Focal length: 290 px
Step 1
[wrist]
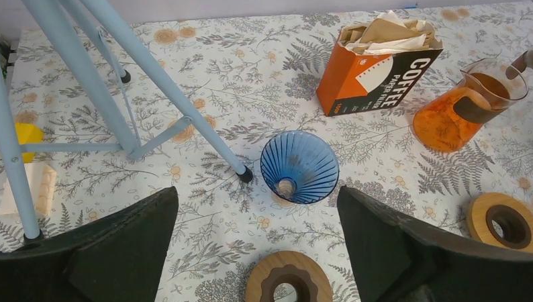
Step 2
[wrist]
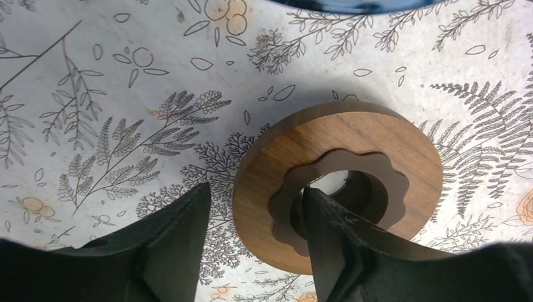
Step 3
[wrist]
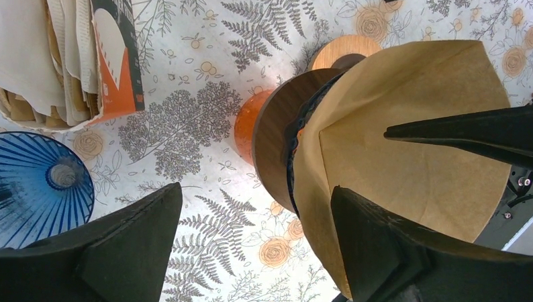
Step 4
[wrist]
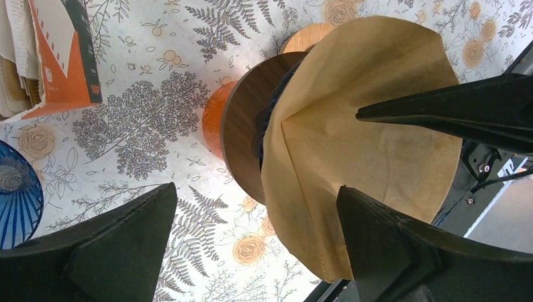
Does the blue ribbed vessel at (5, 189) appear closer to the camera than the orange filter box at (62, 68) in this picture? no
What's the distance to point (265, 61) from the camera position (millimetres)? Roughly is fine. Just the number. 167
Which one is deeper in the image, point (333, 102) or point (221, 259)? point (221, 259)
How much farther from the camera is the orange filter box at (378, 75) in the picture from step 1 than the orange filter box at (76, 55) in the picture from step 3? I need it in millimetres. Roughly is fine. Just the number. 249
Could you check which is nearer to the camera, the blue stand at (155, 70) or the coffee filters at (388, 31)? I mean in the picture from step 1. blue stand
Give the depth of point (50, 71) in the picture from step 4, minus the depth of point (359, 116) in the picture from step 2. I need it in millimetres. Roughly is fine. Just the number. 43
